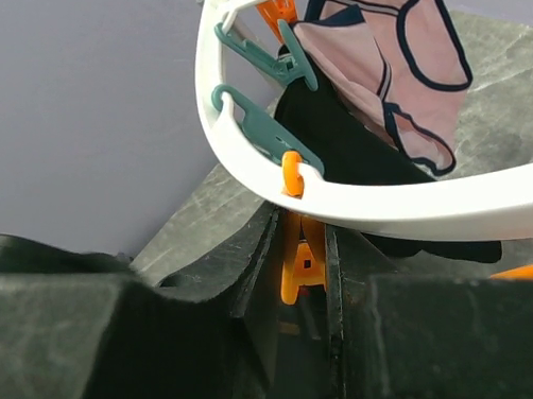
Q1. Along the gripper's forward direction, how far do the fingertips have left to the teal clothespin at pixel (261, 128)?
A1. 0.033 m

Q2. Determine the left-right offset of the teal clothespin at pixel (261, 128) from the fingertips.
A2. Left by 0.018 m

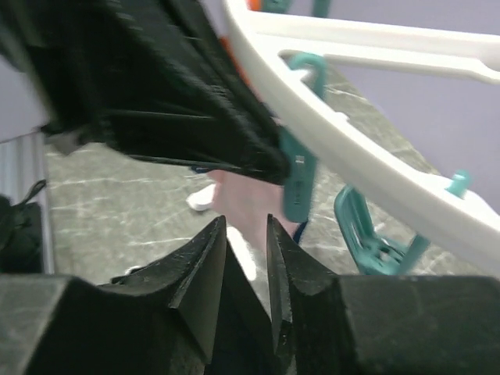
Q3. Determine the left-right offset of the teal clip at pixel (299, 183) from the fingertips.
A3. Right by 0.024 m

